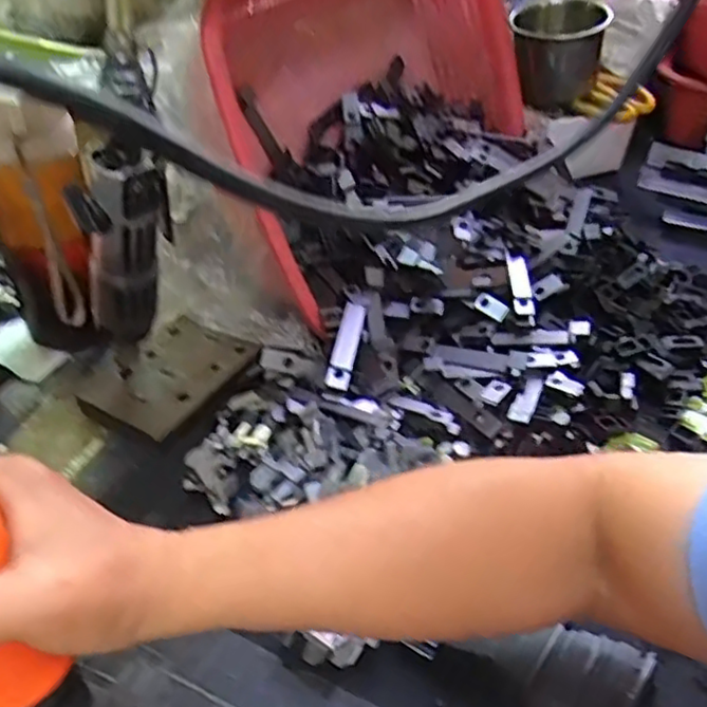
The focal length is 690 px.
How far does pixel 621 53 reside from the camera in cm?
84.8

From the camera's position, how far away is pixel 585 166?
0.816 meters

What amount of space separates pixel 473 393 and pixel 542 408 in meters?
0.051

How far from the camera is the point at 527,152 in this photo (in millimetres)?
661

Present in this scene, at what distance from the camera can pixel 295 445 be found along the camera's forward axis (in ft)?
1.517

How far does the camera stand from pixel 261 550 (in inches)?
10.50

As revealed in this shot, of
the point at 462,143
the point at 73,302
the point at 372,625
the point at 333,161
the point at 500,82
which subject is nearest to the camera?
the point at 372,625

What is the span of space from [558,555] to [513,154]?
1.542 feet

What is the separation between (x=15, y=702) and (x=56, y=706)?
4.5 cm

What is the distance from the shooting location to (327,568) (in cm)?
27.2

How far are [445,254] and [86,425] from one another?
1.038 ft

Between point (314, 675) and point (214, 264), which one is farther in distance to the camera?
point (214, 264)

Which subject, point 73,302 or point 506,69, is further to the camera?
point 506,69

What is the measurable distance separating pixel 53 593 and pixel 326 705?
0.652 ft

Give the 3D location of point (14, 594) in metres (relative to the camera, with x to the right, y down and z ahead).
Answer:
(-0.103, 0.073, 0.209)

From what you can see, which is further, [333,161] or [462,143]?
[462,143]

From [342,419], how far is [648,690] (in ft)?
0.806

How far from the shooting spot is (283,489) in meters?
0.445

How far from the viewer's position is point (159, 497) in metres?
0.465

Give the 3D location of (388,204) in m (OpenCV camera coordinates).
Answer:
(0.031, -0.127, 0.597)

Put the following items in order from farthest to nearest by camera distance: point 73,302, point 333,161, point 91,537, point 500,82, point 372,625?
point 500,82
point 333,161
point 73,302
point 372,625
point 91,537

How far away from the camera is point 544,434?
0.488 m

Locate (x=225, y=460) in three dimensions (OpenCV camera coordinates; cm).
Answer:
(-8.9, 7.5, 47.8)
